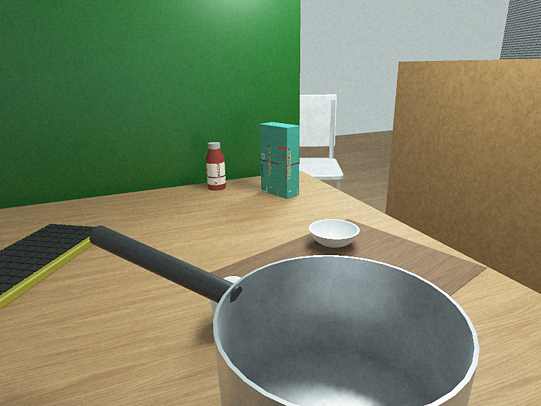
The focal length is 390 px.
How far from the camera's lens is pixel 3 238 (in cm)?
74.3

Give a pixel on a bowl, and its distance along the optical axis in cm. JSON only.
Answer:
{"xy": [334, 232], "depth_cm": 72.0}

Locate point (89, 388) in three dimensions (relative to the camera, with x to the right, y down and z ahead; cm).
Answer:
(-18.2, 18.7, 39.2)

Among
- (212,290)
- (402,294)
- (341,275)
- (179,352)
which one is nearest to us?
(212,290)

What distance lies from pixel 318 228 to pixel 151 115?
0.556m

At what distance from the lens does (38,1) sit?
2.761 ft

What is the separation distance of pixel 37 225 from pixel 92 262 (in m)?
0.246

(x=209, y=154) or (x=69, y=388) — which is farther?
(x=209, y=154)

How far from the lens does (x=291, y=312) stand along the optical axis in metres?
0.415

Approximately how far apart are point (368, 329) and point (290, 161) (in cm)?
54.6

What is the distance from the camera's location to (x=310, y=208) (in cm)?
87.0

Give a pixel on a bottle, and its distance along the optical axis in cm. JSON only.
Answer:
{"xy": [215, 168], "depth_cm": 98.3}

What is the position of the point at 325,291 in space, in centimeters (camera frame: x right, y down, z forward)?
(5.9, 9.5, 41.5)

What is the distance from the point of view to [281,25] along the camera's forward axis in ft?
3.468

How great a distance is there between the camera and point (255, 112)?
110.4 centimetres

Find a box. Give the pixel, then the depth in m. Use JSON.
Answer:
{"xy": [280, 159], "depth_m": 0.913}

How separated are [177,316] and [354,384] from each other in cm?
23.7

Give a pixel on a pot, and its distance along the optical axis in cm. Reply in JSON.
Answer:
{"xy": [326, 331], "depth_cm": 43.0}

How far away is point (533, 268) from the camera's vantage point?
893 millimetres

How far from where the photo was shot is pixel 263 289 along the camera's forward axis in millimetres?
388

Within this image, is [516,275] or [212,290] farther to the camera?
[516,275]
